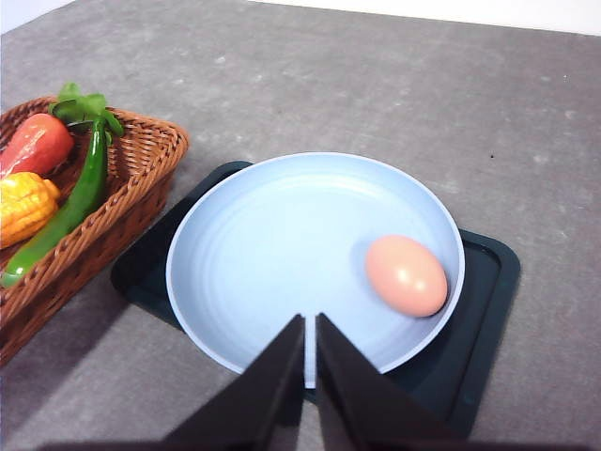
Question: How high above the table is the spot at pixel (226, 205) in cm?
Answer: 2.4

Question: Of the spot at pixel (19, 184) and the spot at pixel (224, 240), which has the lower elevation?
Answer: spot at pixel (224, 240)

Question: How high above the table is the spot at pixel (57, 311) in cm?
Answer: 0.0

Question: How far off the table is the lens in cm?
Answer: 24.8

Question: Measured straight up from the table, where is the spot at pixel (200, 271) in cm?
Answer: 1.7

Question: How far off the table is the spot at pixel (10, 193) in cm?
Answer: 5.5

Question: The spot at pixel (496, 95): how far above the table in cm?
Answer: 0.0

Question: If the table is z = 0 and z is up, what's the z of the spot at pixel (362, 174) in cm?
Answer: 2.5

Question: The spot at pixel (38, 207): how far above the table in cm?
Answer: 4.2

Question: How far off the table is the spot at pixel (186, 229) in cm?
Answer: 3.2

